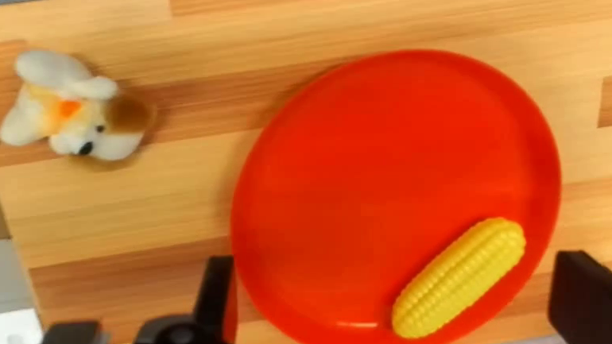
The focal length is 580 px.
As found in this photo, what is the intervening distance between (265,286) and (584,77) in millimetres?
218

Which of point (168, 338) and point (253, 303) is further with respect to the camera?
point (253, 303)

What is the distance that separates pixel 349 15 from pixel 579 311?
20.3 cm

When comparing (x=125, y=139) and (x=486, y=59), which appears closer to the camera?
(x=125, y=139)

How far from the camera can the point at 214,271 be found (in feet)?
0.470

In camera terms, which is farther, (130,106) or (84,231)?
(84,231)

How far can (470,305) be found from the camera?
35.4 centimetres

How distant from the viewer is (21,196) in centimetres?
30.6

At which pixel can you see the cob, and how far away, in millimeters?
(457,278), 338 millimeters

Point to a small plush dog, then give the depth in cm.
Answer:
(79, 111), 26.6 cm

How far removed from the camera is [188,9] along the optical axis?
0.291 m

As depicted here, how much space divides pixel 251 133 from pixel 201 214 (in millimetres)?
54

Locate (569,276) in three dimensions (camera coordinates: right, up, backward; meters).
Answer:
(0.068, -0.027, -0.151)

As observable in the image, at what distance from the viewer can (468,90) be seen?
321 millimetres

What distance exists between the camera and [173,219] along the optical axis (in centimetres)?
32.4

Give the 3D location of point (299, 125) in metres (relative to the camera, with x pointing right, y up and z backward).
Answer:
(-0.004, 0.025, -0.316)

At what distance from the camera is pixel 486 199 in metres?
0.347

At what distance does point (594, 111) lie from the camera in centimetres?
34.4
